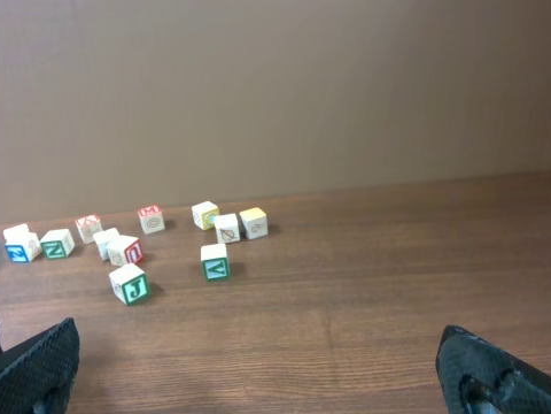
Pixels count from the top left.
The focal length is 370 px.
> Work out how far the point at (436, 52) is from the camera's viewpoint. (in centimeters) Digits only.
56.5
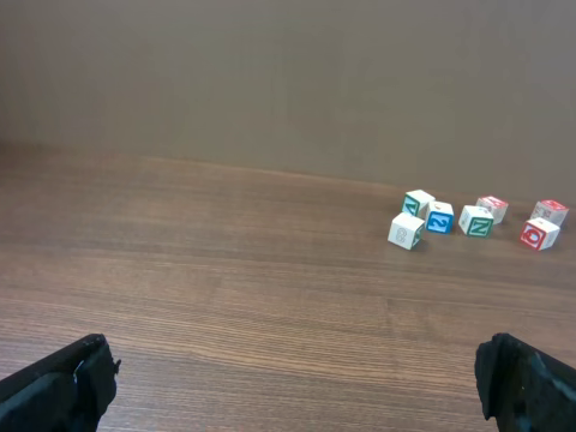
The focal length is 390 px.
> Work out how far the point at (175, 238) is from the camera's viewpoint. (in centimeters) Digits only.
44.8
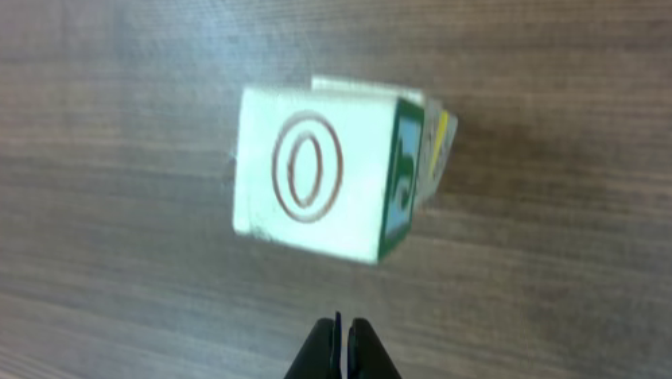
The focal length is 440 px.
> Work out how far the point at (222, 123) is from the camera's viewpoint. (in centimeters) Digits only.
19.3
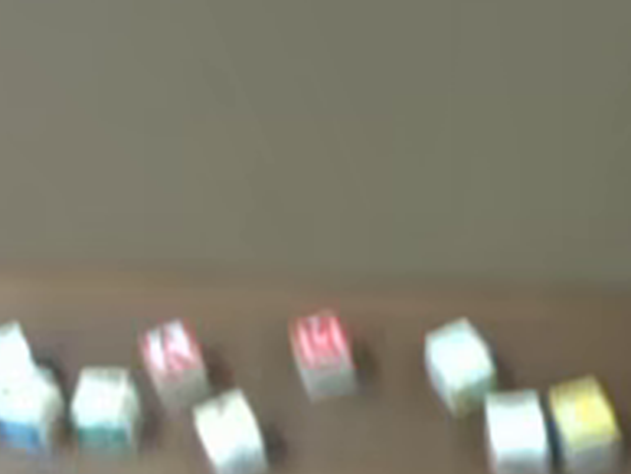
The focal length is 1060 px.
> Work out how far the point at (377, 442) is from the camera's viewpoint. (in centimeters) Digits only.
64.1
